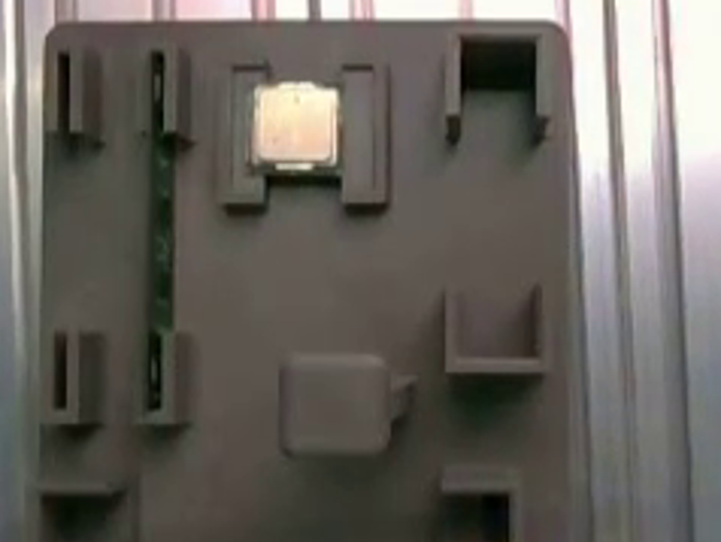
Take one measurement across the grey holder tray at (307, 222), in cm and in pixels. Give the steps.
Actual span ~ 20.5 cm
Edge pixels: (43, 299), (571, 299)
Span in the image = 571 - 43 = 528 px
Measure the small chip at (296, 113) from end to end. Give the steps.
Actual span ~ 3.4 cm
Edge pixels: (296, 83), (296, 171)
Span in the image = 171 - 83 = 88 px
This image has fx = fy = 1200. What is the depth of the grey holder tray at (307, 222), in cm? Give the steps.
Distance = focal length * actual span / span in the image = 1200 * 20.5 / 528 = 46.6 cm
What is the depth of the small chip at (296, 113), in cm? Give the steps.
Distance = focal length * actual span / span in the image = 1200 * 3.4 / 88 = 46.4 cm
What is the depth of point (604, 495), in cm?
47.4
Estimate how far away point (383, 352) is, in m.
0.466
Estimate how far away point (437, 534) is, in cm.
46.7
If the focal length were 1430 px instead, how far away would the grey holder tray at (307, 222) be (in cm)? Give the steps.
Distance = focal length * actual span / span in the image = 1430 * 20.5 / 528 = 55.5 cm
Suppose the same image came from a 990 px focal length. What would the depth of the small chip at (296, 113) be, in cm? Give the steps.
Distance = focal length * actual span / span in the image = 990 * 3.4 / 88 = 38.2 cm
